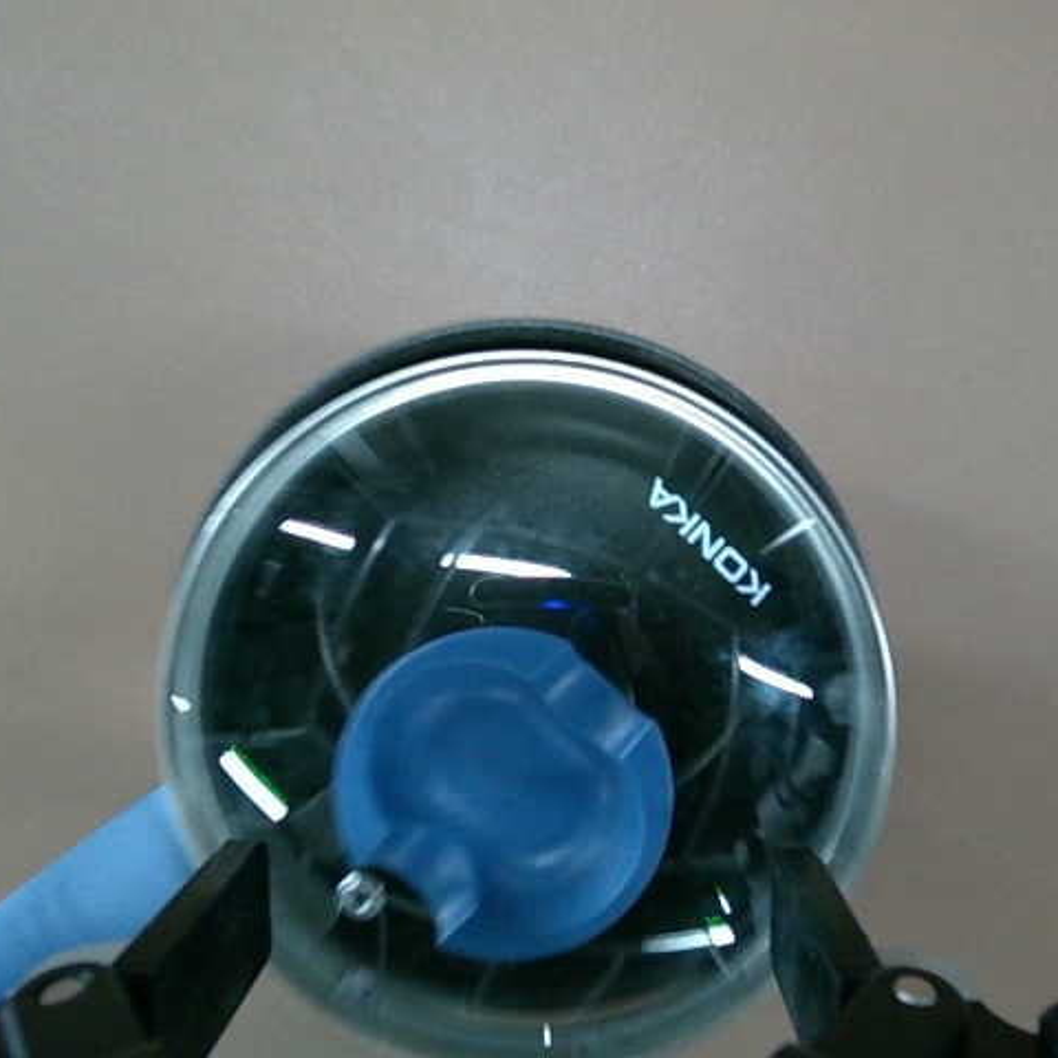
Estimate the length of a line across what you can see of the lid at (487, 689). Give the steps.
Physical size ≈ 16.3 cm
Edges: (164, 689), (891, 689)
Size in pixels = 891 - 164 = 727 px
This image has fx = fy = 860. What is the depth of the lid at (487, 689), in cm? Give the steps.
Depth = focal length × physical size / size in pixels = 860 × 16.3 / 727 = 19.3 cm
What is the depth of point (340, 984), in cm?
19.1
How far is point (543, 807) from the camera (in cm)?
16.2
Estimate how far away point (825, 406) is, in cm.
27.9
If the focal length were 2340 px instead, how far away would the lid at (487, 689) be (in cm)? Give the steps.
Depth = focal length × physical size / size in pixels = 2340 × 16.3 / 727 = 52.5 cm
